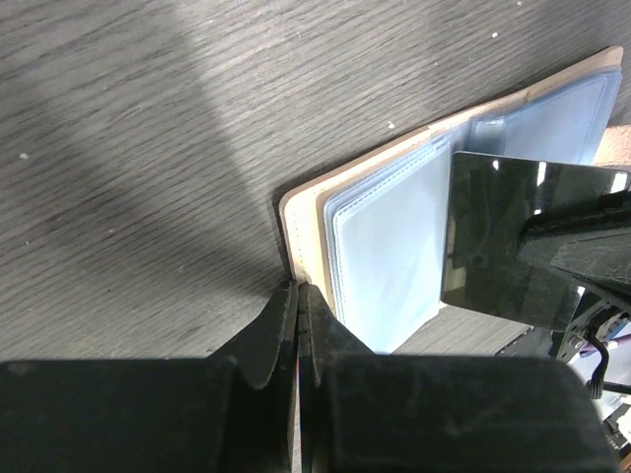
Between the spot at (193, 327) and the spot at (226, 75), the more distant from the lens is the spot at (193, 327).
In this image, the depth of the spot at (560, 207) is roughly 149 millimetres.
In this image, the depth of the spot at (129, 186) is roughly 102 millimetres.
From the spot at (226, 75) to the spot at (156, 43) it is 17 millimetres.
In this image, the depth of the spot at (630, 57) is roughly 188 millimetres.
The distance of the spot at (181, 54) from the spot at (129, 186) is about 33 millimetres.
